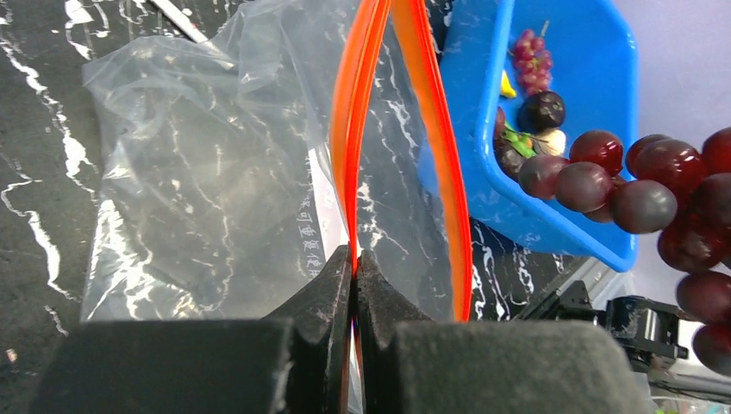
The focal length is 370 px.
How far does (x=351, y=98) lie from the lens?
0.391 feet

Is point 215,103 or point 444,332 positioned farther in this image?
point 215,103

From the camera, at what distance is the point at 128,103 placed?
28.4 centimetres

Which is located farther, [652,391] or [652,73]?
[652,391]

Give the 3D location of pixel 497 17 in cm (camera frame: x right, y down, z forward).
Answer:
(13.9, -19.4, 37.1)

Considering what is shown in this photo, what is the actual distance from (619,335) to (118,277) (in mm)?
535

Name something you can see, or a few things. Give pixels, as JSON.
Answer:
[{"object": "stiffer zipper", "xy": [359, 129]}]

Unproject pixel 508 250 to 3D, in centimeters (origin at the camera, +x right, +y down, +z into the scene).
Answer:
(21.0, 5.6, 52.4)

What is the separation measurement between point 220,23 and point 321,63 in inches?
4.11

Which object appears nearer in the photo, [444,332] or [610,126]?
[444,332]

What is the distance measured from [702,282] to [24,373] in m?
0.360

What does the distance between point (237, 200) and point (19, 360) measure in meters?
0.174

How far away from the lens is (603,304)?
660mm

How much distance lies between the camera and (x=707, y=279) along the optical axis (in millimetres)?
140

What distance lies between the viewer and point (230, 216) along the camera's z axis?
12.42 inches

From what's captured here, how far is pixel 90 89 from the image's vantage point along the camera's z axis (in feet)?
0.890

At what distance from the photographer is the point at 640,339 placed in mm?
436

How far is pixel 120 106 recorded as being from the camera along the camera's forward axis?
28.1cm
